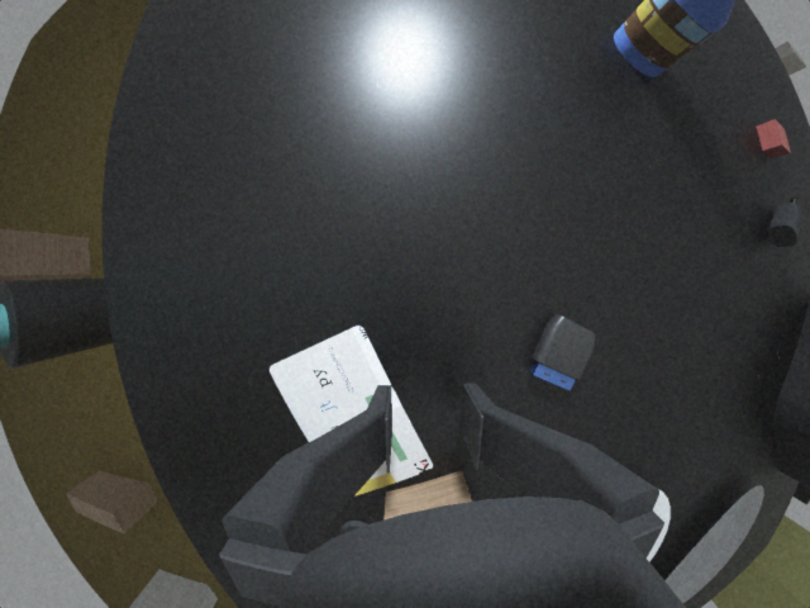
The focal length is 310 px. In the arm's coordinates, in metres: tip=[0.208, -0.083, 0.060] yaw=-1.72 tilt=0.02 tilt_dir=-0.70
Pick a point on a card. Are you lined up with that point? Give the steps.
Card: at (344, 392)
Where the gripper would land: (424, 395)
Error right in the picture ≈ -0.039 m
Error up in the picture ≈ 0.002 m
Picture right, in the arm's axes = (cos(yaw), sin(yaw)) = (cos(-1.72), sin(-1.72)) = (-0.149, -0.989)
Picture up, in the arm's axes = (-sin(yaw), cos(yaw)) = (0.989, -0.149)
Move = error right · picture right + error up · picture up = -0.039 · (-0.149, -0.989) + 0.002 · (0.989, -0.149) = (0.008, 0.038) m
Goal = tip + move = (0.208, -0.083) + (0.008, 0.038) = (0.216, -0.045) m
Length of the move = √(0.008² + 0.038²) = 0.039 m
Lined up (within 0.02 m)? 0.039 ≥ 0.02, so no
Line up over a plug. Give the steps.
Plug: at (562, 352)
Where the gripper would land: (424, 395)
Error right in the picture ≈ 0.066 m
Error up in the picture ≈ 0.022 m
Picture right, in the arm's axes = (cos(yaw), sin(yaw)) = (cos(-1.72), sin(-1.72)) = (-0.149, -0.989)
Picture up, in the arm's axes = (-sin(yaw), cos(yaw)) = (0.989, -0.149)
Move = error right · picture right + error up · picture up = 0.066 · (-0.149, -0.989) + 0.022 · (0.989, -0.149) = (0.012, -0.069) m
Goal = tip + move = (0.208, -0.083) + (0.012, -0.069) = (0.220, -0.152) m
Length of the move = √(0.012² + (-0.069)²) = 0.070 m
Lined up to begin with (within 0.02 m)? 0.070 ≥ 0.02, so no
